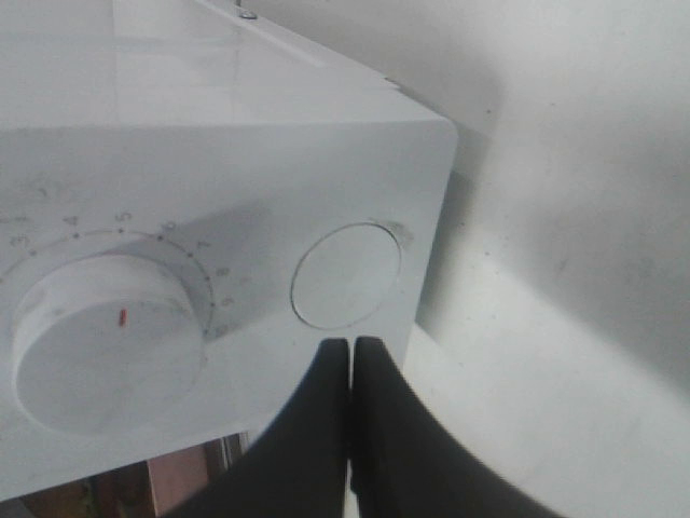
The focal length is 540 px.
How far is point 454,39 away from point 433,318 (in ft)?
0.313

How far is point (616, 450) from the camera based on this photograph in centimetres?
13.4

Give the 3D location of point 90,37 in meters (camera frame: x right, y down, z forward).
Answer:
(-0.081, -0.064, 0.172)

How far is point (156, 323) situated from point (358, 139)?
2.52 inches

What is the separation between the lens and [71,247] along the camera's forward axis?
0.113m

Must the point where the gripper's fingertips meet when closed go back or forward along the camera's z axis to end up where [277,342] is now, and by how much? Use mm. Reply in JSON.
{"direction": "forward", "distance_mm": 33}

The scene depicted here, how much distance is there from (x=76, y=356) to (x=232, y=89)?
77 millimetres

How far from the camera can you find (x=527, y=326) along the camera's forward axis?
0.156 m

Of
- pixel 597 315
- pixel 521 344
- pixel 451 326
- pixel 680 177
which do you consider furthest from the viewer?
pixel 451 326

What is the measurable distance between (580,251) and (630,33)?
2.03 inches

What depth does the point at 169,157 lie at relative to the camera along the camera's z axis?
11.4cm

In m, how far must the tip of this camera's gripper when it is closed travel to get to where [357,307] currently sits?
0.042

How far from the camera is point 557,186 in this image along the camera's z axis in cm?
14.1

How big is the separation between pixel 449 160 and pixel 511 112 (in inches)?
0.87

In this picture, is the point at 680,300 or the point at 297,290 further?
the point at 297,290

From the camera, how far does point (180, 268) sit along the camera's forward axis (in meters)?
0.126

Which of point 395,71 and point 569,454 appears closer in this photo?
point 569,454

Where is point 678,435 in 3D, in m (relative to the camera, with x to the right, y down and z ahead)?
(0.073, 0.043, 0.119)

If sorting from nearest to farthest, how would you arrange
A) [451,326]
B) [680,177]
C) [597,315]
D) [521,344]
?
[680,177], [597,315], [521,344], [451,326]

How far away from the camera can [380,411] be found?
8.6 cm

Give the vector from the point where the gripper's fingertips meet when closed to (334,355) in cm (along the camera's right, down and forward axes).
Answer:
(-0.2, -0.8, -1.5)

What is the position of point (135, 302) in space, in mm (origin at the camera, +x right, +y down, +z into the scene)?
(-42, 13, 108)

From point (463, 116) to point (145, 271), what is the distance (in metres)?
0.107

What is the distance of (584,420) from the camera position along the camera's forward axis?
142 millimetres

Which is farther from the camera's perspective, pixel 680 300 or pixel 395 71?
pixel 395 71

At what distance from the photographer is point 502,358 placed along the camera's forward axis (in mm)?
167

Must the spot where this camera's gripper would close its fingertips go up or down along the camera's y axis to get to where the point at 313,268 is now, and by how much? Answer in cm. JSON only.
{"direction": "up", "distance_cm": 2.4}
